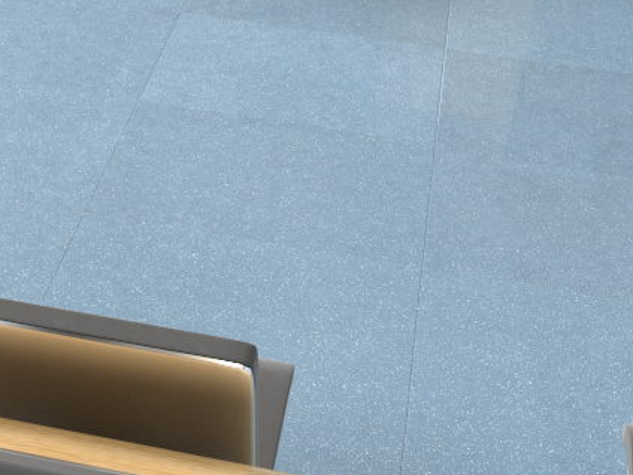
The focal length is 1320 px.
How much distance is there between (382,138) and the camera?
3245 millimetres

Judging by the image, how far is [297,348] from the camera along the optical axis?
8.54 ft

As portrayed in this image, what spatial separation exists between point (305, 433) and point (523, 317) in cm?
58

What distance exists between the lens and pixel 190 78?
3.39 m

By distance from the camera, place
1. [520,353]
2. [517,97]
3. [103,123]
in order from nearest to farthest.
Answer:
[520,353] → [103,123] → [517,97]

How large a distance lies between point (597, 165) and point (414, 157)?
0.44 meters

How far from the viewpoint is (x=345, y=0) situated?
382cm

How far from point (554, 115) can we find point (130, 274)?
1.25m

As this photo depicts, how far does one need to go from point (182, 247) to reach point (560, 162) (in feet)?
3.20

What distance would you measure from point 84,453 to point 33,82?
2.18 metres

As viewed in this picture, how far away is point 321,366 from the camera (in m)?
2.57

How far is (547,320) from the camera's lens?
9.03 feet

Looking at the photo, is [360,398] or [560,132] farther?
[560,132]

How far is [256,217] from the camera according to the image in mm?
2935

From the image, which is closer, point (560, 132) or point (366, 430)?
point (366, 430)

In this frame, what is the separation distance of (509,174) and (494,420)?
2.72ft

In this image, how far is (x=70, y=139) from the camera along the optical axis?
311 centimetres

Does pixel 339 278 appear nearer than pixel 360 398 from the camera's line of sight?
No

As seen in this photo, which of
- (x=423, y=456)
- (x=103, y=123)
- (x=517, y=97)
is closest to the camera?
(x=423, y=456)

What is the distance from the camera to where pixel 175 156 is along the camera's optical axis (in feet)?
10.2

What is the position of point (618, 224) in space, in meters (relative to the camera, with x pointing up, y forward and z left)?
(0.03, 3.05, -0.67)

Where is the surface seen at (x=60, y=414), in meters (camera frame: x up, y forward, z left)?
(-0.19, 1.42, 0.27)

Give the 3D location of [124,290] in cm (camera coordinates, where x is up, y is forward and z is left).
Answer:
(-11, 269, 39)
